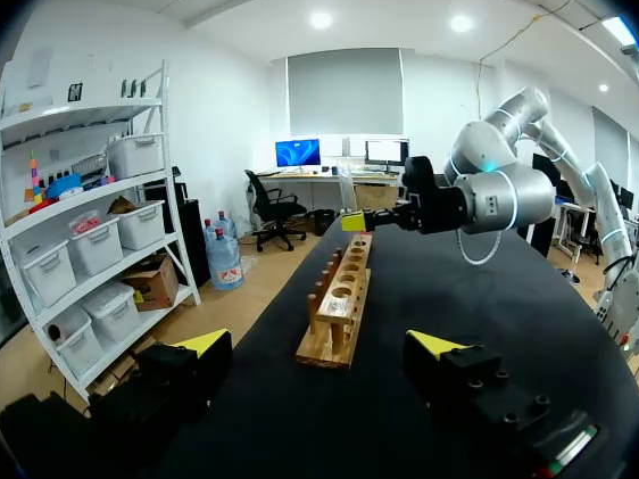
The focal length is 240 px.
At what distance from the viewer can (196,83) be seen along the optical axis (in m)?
1.74

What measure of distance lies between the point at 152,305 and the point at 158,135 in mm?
1042

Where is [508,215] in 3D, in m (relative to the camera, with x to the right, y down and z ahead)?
(0.291, -0.039, 0.283)

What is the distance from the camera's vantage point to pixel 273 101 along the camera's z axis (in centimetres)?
280.8

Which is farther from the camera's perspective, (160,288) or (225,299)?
(225,299)

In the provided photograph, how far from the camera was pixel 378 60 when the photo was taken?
2182 mm

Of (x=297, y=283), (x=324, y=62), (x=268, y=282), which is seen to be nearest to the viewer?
(x=297, y=283)

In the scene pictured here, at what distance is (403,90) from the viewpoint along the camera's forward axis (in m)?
2.26

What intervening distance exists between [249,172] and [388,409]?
7.577 ft

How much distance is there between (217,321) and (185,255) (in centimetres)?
50.1

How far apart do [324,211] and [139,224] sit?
208.8 cm

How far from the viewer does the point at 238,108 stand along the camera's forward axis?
236.9 cm

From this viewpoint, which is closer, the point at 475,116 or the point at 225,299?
the point at 225,299

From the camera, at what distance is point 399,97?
7.564 ft

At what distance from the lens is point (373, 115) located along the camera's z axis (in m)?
2.49

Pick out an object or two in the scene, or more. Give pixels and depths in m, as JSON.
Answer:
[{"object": "rack", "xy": [340, 304], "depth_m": 0.248}]

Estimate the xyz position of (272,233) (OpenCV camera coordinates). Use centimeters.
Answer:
(-52.8, -6.5, 265.1)

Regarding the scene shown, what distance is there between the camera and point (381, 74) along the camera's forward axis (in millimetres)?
2251
